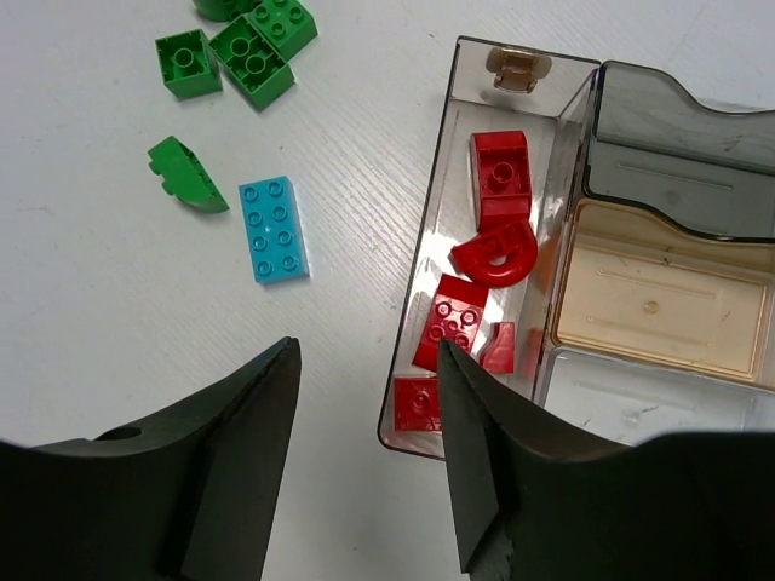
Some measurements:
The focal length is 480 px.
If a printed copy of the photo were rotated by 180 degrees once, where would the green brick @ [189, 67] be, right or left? Right.
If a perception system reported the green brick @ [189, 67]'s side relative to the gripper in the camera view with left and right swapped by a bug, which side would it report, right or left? Right.
